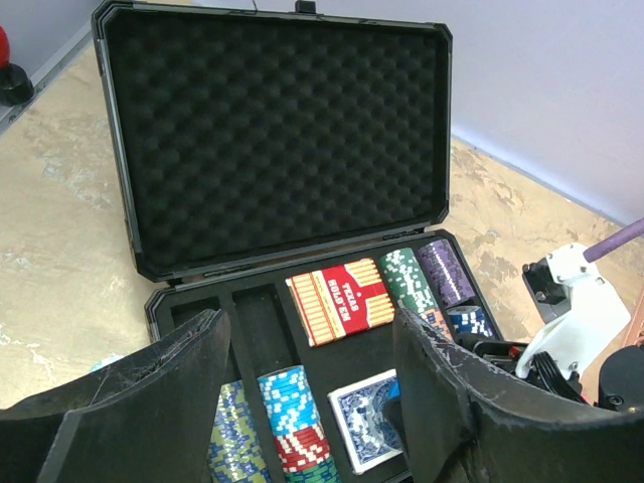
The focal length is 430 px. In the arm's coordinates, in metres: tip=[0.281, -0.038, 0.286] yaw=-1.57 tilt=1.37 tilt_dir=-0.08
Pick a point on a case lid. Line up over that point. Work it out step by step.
Case lid: pixel (280, 110)
Going straight down, the gripper lands at: (208, 423)
Error right in the picture ≈ 0.013 m
Error up in the picture ≈ 0.252 m
Picture right, in the arm's axes = (cos(yaw), sin(yaw)) = (cos(-1.57), sin(-1.57)) = (0.001, -1.000)
Picture up, in the arm's axes = (-sin(yaw), cos(yaw)) = (1.000, 0.001)
Move = error right × picture right + error up × picture up = 0.013 × (0.001, -1.000) + 0.252 × (1.000, 0.001) = (0.252, -0.013) m
New position = tip + move = (0.281, -0.038) + (0.252, -0.013) = (0.533, -0.051) m
Distance to move = √(0.252² + (-0.013)²) = 0.252 m
Lined up already (within 0.02 m)? 0.252 ≥ 0.02, so no
